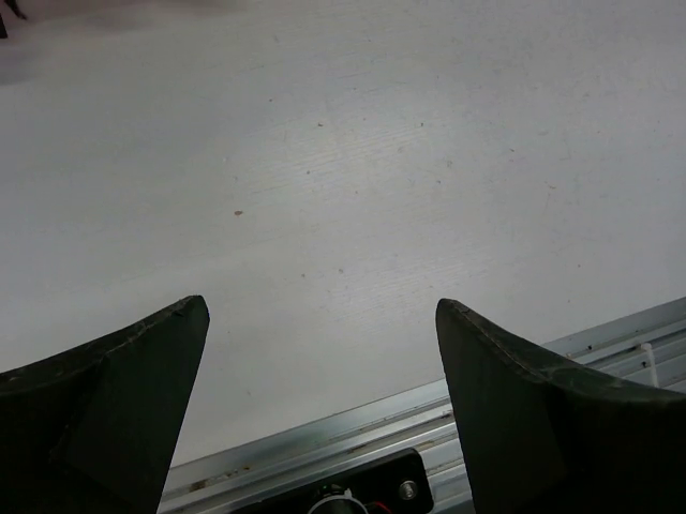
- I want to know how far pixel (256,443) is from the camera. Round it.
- Roughly 39 centimeters.
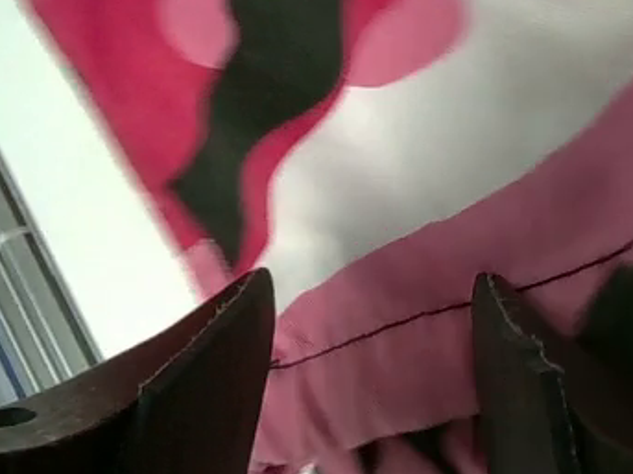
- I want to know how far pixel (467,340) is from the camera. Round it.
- Roughly 15 centimeters.
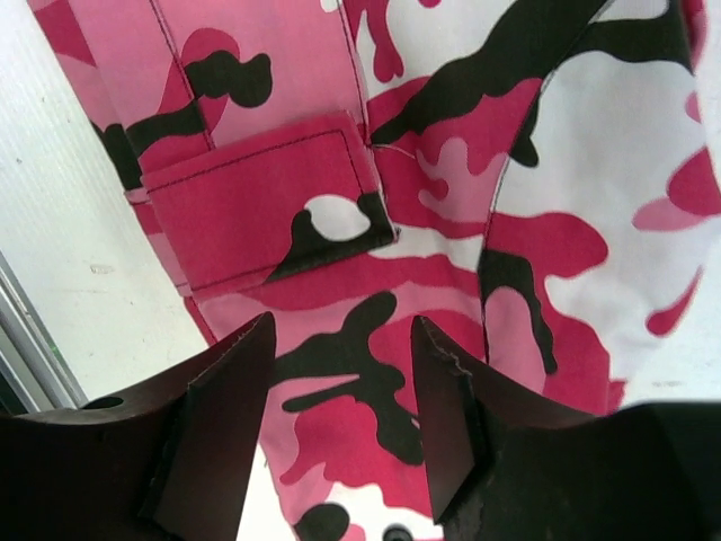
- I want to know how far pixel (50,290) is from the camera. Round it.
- Roughly 26 centimeters.
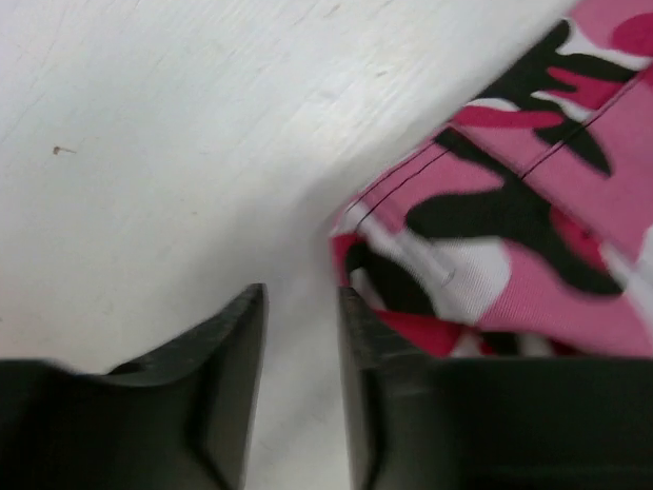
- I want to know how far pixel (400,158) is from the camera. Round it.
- Roughly 19 centimeters.
